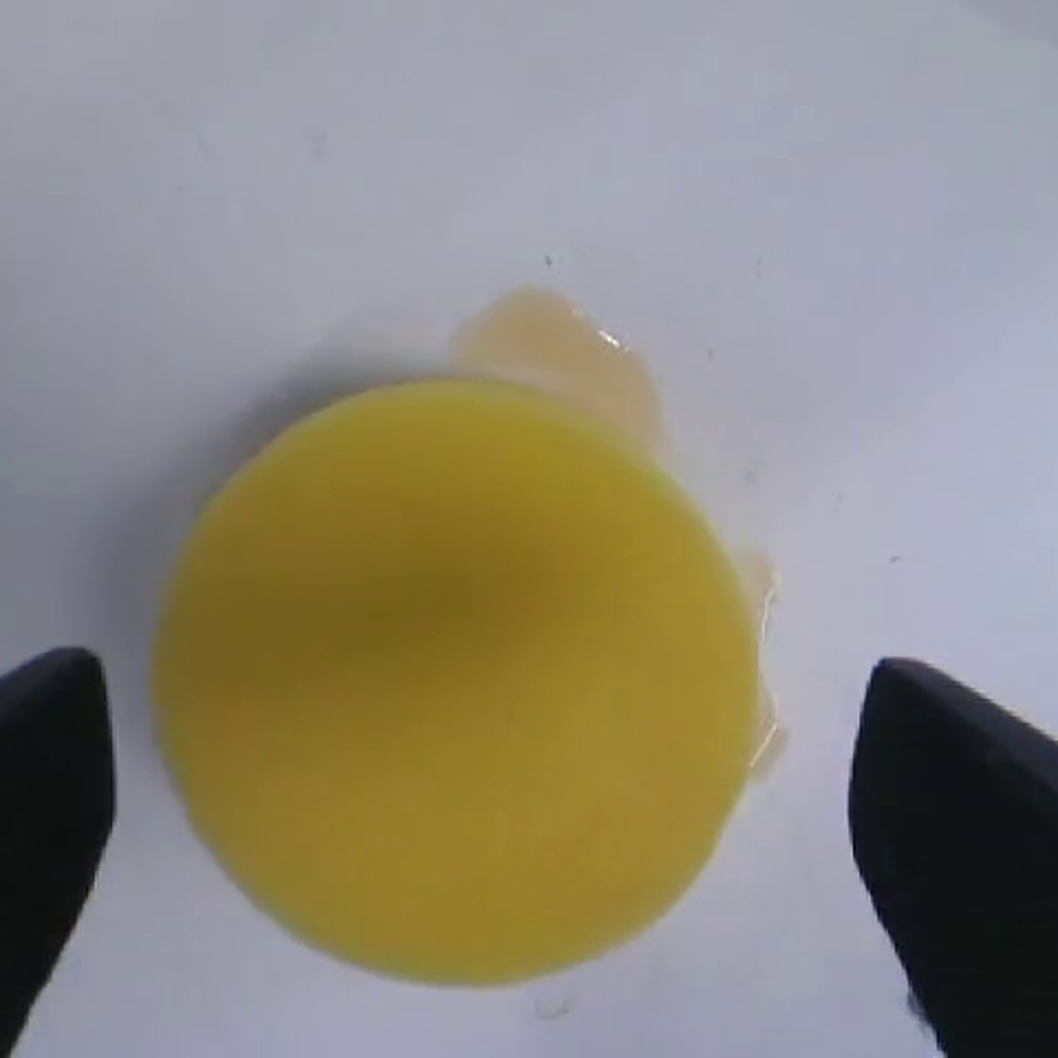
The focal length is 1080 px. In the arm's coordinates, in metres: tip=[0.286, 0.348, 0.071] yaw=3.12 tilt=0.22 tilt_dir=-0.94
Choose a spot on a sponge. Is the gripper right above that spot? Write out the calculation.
Sponge: at (459, 671)
Where the gripper would land: (519, 637)
Gap right in the picture ~ -0.010 m
Gap up in the picture ~ -0.006 m
Picture right, in the arm's axes = (cos(yaw), sin(yaw)) = (cos(3.12), sin(3.12)) = (-1.000, 0.022)
Picture up, in the arm's axes = (-sin(yaw), cos(yaw)) = (-0.022, -1.000)
Move = gap right * picture right + gap up * picture up = -0.010 * (-1.000, 0.022) + (-0.006) * (-0.022, -1.000) = (0.010, 0.006) m
Target = tip + move = (0.286, 0.348) + (0.010, 0.006) = (0.296, 0.354) m
Distance to move = sqrt(0.010**2 + 0.006**2) = 0.012 m
Lined up (within 0.02 m)? 0.012 < 0.02, so yes
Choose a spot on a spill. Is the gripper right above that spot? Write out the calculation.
Spill: at (558, 355)
Where the gripper would land: (519, 637)
Gap right in the picture ~ 0.003 m
Gap up in the picture ~ 0.042 m
Picture right, in the arm's axes = (cos(yaw), sin(yaw)) = (cos(3.12), sin(3.12)) = (-1.000, 0.022)
Picture up, in the arm's axes = (-sin(yaw), cos(yaw)) = (-0.022, -1.000)
Move = gap right * picture right + gap up * picture up = 0.003 * (-1.000, 0.022) + 0.042 * (-0.022, -1.000) = (-0.004, -0.042) m
Target = tip + move = (0.286, 0.348) + (-0.004, -0.042) = (0.282, 0.306) m
Distance to move = sqrt((-0.004)**2 + (-0.042)**2) = 0.042 m
Lined up (within 0.02 m)? 0.042 >= 0.02, so no
